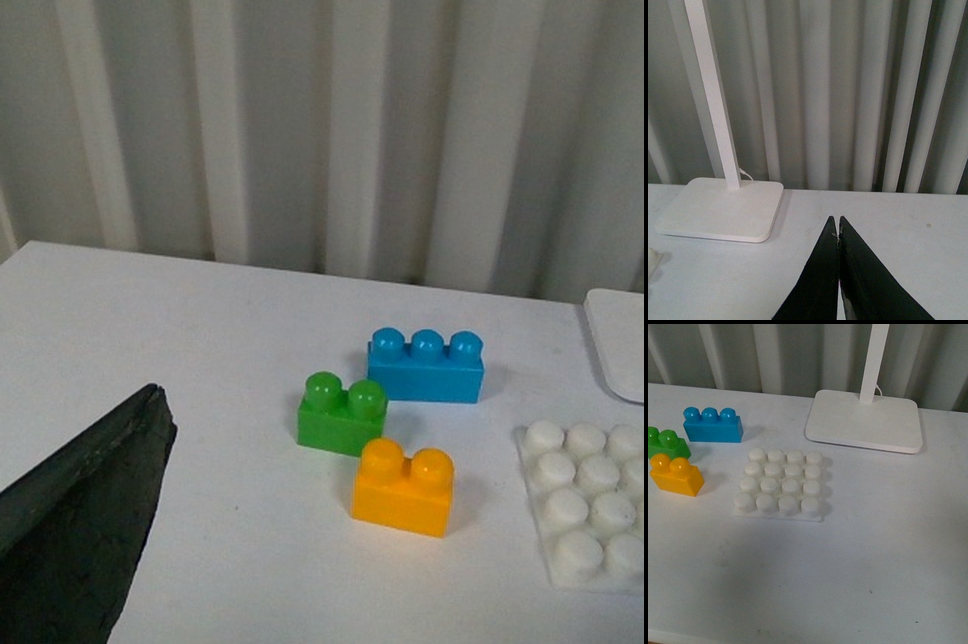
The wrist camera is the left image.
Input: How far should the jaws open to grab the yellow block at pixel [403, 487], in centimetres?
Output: 6.2 cm
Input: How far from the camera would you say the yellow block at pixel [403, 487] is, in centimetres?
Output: 38.7 cm
